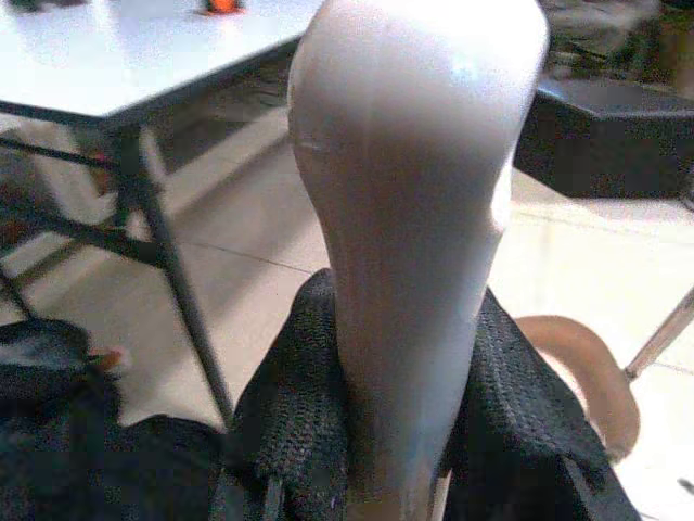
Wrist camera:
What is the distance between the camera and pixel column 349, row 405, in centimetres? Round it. 6
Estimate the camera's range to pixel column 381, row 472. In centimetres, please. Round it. 7
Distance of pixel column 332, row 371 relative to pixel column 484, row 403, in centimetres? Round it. 2
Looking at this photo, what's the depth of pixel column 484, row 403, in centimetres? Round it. 6
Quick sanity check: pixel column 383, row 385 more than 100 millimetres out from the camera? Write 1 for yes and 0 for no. 0
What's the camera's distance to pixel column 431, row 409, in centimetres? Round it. 6
